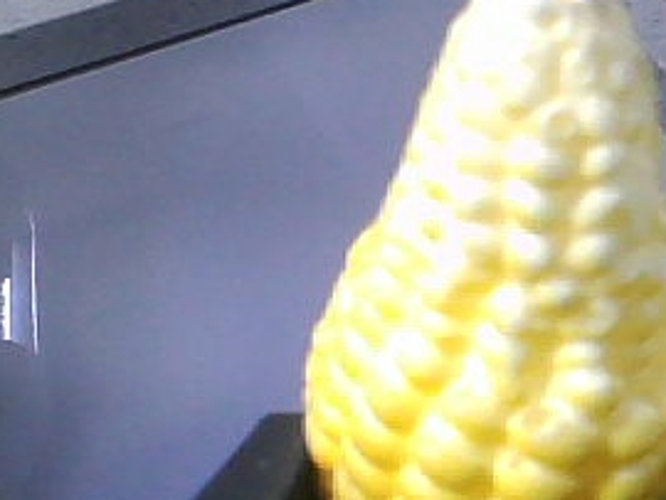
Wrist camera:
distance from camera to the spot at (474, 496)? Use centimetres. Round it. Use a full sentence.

Looking through the camera, the spot at (474, 496) is about 10 cm away.

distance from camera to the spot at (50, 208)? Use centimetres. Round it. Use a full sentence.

Looking through the camera, the spot at (50, 208) is about 85 cm away.

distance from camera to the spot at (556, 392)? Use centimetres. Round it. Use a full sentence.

Looking through the camera, the spot at (556, 392) is about 10 cm away.

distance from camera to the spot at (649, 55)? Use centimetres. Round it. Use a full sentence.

Looking through the camera, the spot at (649, 55) is about 67 cm away.

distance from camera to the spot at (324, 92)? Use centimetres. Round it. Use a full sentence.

Looking through the camera, the spot at (324, 92) is about 88 cm away.

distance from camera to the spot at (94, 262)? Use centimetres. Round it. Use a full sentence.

Looking through the camera, the spot at (94, 262) is about 90 cm away.

